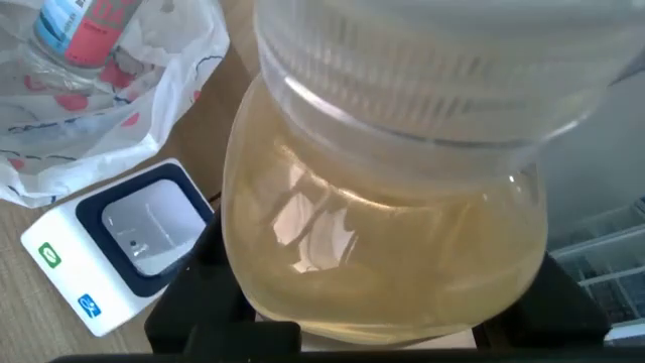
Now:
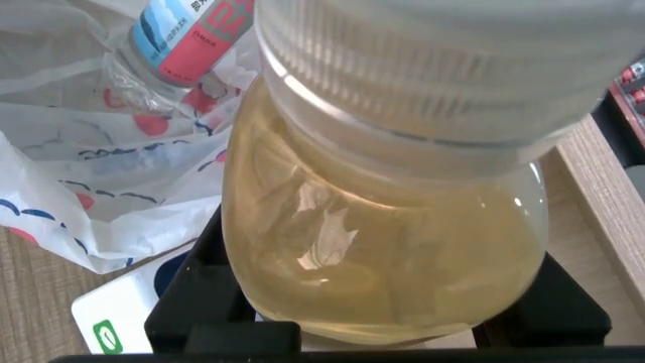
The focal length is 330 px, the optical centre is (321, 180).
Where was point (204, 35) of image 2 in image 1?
[94, 26]
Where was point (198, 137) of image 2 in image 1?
[115, 109]
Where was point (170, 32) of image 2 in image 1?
[65, 25]
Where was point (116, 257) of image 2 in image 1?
[41, 196]
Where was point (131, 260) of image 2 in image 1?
[54, 198]
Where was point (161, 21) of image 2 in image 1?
[56, 16]
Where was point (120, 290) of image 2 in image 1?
[54, 223]
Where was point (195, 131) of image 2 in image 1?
[115, 104]
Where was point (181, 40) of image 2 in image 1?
[77, 31]
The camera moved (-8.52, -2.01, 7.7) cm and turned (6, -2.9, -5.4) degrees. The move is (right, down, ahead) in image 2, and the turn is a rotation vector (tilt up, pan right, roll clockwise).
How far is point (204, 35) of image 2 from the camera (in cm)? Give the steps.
Match in image 1: (94, 26)
Lens distortion: small
Corrected for the turn = (94, 26) rotated by (-6, 2.9, 5.4) degrees = (139, 52)
Shift in x = 139 − 204 = -65 px
Pixels from centre = 139 − 321 = -182 px
Depth = (focal length × move right − pixels from centre × move ahead) / shift = (330 × (-8.52) − (-182) × 7.7) / (-65) = (-2811.6 − (-1401.4)) / (-65) = -1410.2 / (-65) = 21.7 cm
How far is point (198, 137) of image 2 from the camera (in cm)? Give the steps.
Match in image 1: (115, 109)
Lens distortion: small
Corrected for the turn = (115, 109) rotated by (-6, 2.9, 5.4) degrees = (147, 129)
Shift in x = 147 − 198 = -51 px
Pixels from centre = 147 − 321 = -174 px
Depth = (focal length × move right − pixels from centre × move ahead) / shift = (330 × (-8.52) − (-174) × 7.7) / (-51) = (-2811.6 − (-1339.8)) / (-51) = -1471.8 / (-51) = 28.9 cm
